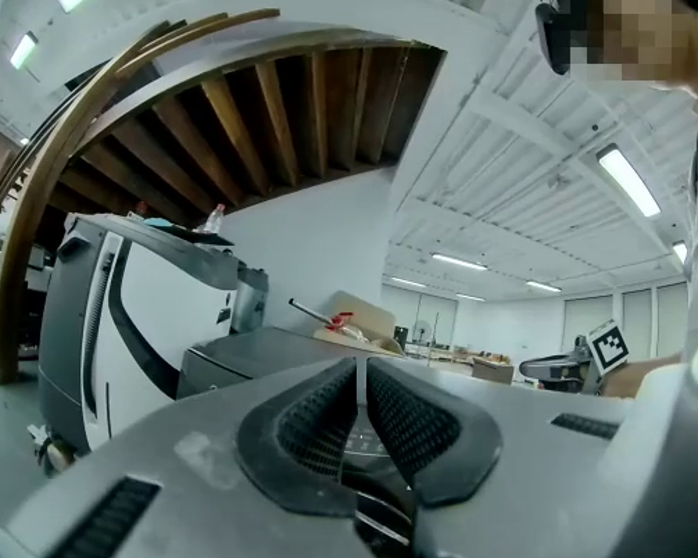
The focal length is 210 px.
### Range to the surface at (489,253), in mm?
Close to 3403 millimetres.

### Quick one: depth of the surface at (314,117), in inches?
It's roughly 42.5 inches from the lens.

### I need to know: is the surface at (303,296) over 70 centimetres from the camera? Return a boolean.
True

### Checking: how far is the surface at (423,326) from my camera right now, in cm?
Somewhere near 529.1 centimetres.

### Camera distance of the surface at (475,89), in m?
The surface at (475,89) sits about 0.796 metres away.

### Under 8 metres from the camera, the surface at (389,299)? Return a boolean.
True

